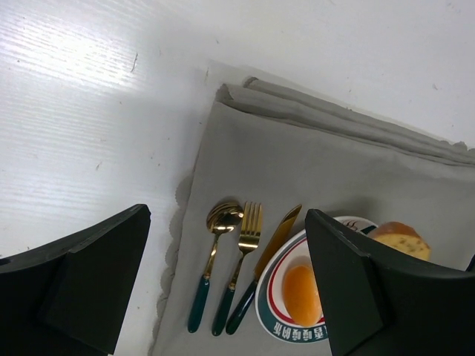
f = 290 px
How far does the TCP still need to travel forward to reach the level of the gold spoon at pixel (x=225, y=216)? Report lengths in centimetres. Answer in a sentence.
The axial distance from the jaws to the gold spoon at pixel (x=225, y=216) is 8 centimeters.
